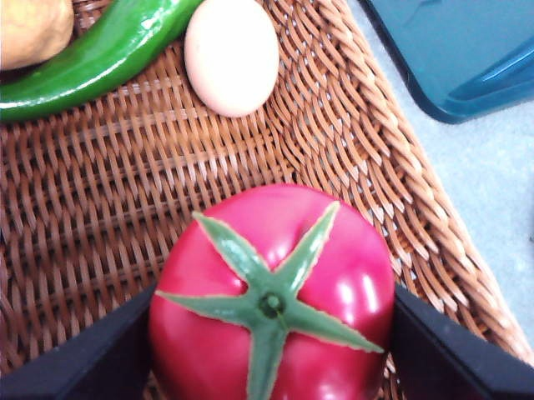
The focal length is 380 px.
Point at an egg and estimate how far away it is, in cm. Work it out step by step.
Pixel: (232, 54)
Edges: (184, 59), (279, 59)
Size in pixels = 279 - 184 = 95 px
Real size ≈ 4.3 cm
Depth = focal length · real size / size in pixels = 380 · 4.3 / 95 = 17.2 cm
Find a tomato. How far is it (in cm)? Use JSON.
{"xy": [275, 292], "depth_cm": 8.4}
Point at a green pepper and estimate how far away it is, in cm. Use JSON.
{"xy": [93, 58], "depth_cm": 16.7}
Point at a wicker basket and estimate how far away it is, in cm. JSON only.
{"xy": [101, 217], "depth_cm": 17.1}
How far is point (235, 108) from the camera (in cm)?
17.7
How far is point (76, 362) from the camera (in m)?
0.078
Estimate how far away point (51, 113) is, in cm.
16.5
